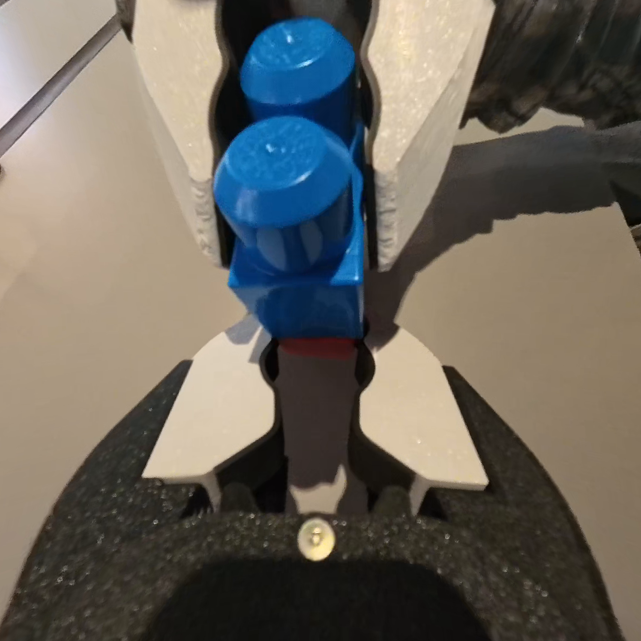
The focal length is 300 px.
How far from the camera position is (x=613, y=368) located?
20.9cm

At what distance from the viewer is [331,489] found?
16.8 centimetres

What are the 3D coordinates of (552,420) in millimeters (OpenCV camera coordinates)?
(148, 64, 191)

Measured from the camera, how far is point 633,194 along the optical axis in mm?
373

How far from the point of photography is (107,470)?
0.200 ft

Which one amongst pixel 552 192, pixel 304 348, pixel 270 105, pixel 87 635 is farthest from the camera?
pixel 552 192

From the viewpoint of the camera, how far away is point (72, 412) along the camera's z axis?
182 mm

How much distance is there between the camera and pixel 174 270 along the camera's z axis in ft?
0.77

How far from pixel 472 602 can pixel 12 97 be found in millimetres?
538

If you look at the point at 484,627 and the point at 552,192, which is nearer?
the point at 484,627

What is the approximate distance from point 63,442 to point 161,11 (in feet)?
0.69

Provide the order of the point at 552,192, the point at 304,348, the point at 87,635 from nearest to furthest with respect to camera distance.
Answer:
the point at 87,635 < the point at 304,348 < the point at 552,192

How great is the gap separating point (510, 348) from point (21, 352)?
0.33 metres

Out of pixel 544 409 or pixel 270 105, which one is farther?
pixel 544 409

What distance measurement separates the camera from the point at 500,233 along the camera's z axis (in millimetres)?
266

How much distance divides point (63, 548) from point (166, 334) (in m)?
0.17

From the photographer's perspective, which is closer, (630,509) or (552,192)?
(630,509)

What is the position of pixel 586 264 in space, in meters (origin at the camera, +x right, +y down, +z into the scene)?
(0.219, -0.045, 0.252)

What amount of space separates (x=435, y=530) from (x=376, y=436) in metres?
0.02

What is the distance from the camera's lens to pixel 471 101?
0.634ft

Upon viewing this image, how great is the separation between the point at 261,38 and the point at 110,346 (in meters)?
0.20

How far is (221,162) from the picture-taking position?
0.184ft

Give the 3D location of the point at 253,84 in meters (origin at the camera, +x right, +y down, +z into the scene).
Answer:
(-0.014, -0.049, 0.065)
